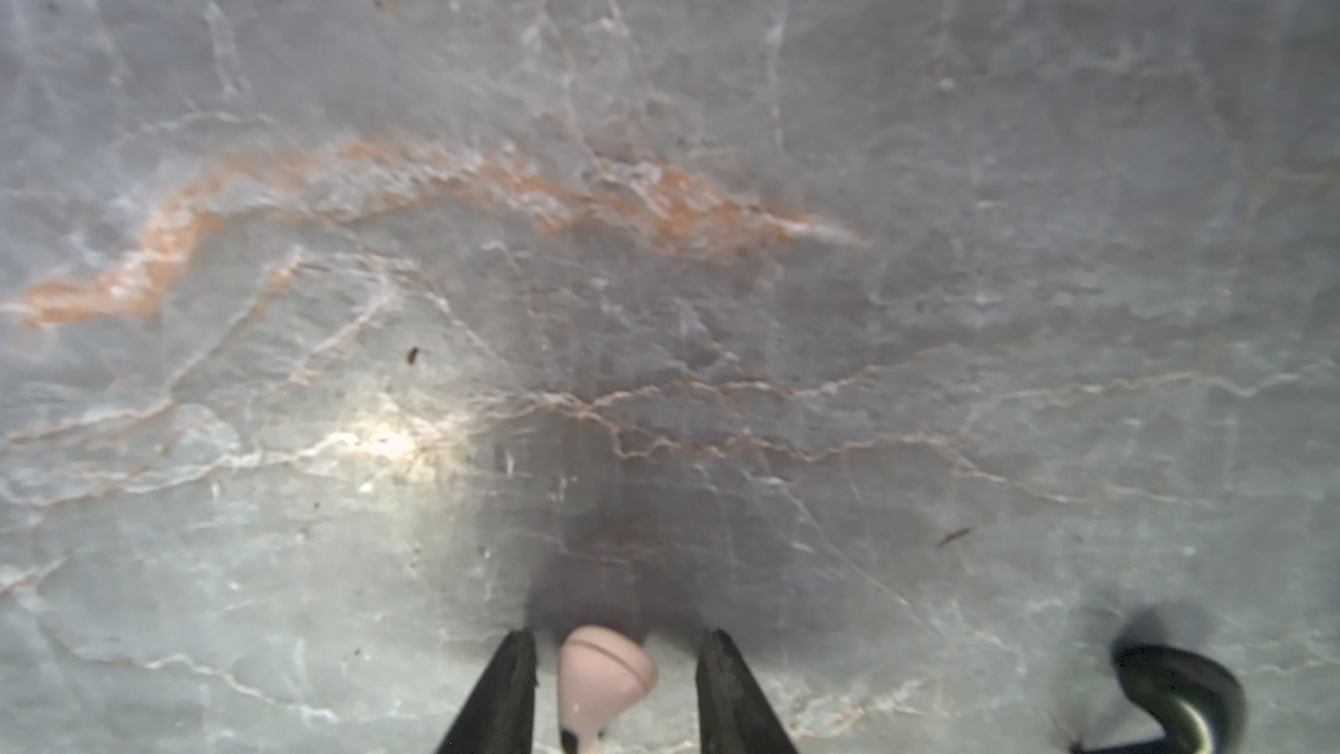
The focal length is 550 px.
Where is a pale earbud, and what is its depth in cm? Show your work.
Pixel: (609, 675)
Endpoints: (560, 739), (626, 637)
Size in the image = √((626 − 560)² + (739 − 637)²) = 121 px
True size ≈ 2.0 cm
Depth = focal length × true size ÷ size in the image = 550 × 2.0 ÷ 121 = 9.1 cm
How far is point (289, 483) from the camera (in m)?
0.089
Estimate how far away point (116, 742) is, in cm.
10.5
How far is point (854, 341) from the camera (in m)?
0.083
